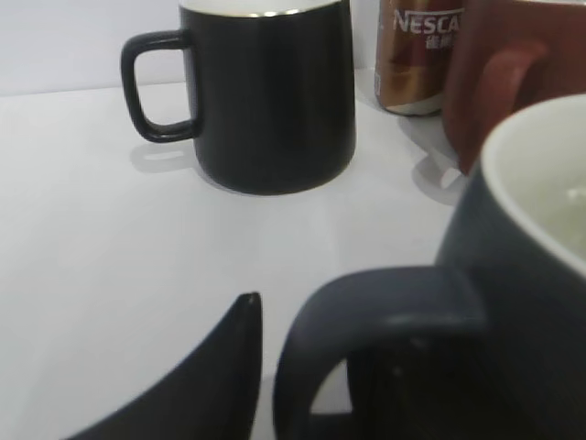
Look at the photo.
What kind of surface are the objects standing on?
A plain white surface
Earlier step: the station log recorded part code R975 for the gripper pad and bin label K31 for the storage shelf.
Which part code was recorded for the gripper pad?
R975
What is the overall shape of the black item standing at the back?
It is roughly a cylinder with a rounded loop on its left side.
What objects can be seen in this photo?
Three mugs, a Nescafe can and dark gripper parts
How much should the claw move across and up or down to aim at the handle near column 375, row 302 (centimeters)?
Right by 1.3 centimeters, up by 3.0 centimeters
